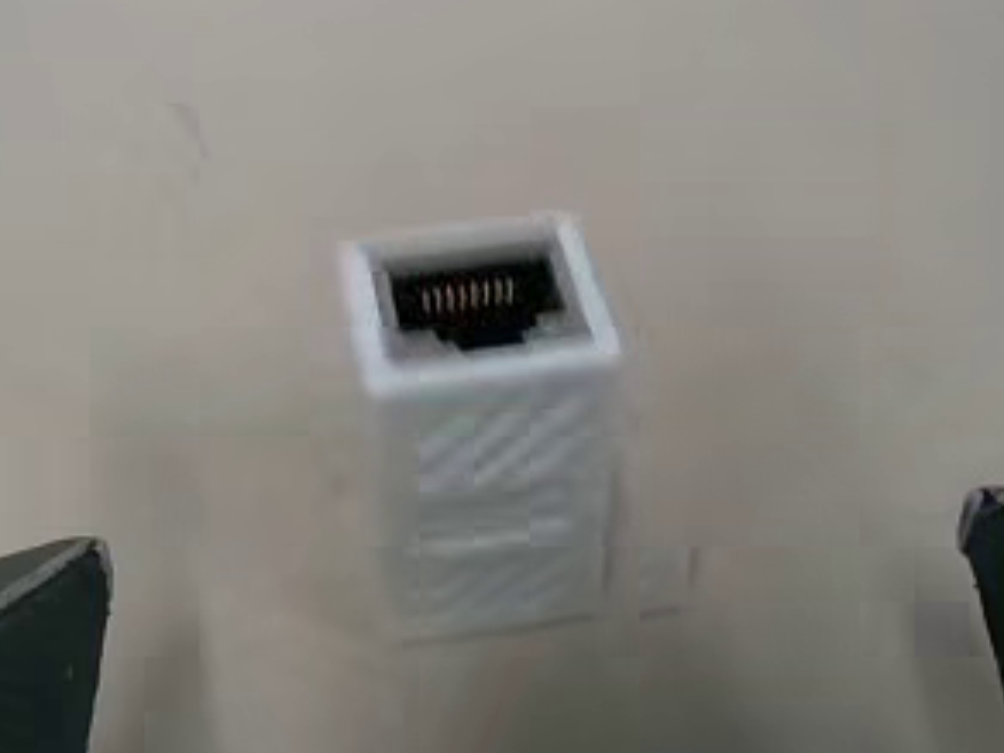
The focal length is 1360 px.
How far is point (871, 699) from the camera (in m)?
0.112
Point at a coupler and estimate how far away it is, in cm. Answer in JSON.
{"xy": [483, 407], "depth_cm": 9.7}
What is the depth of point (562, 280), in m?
0.102
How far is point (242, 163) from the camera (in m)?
0.152
